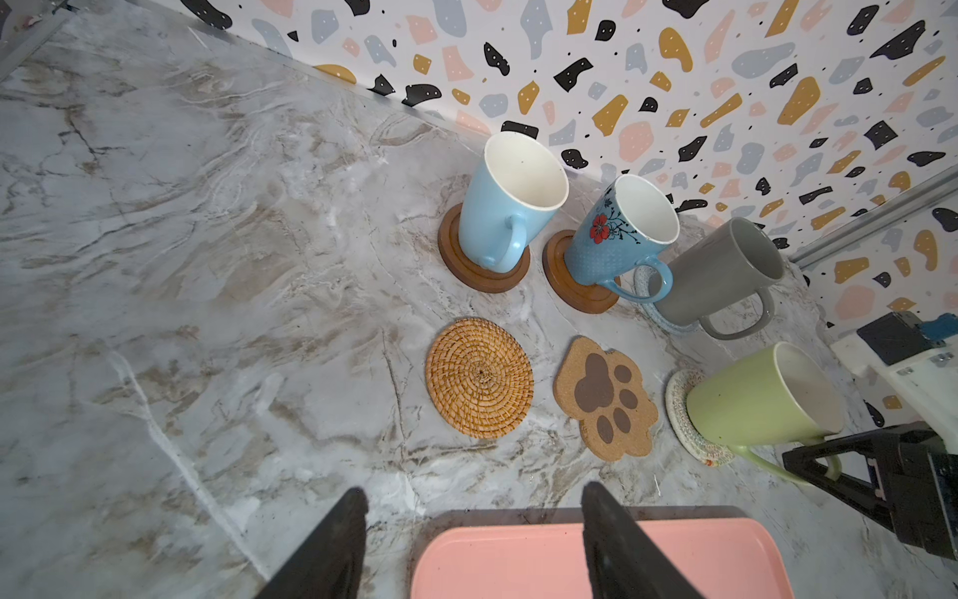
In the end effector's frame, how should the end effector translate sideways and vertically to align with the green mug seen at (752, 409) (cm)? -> 26.2 right, 13.1 down
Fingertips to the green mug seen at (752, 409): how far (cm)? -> 34.4
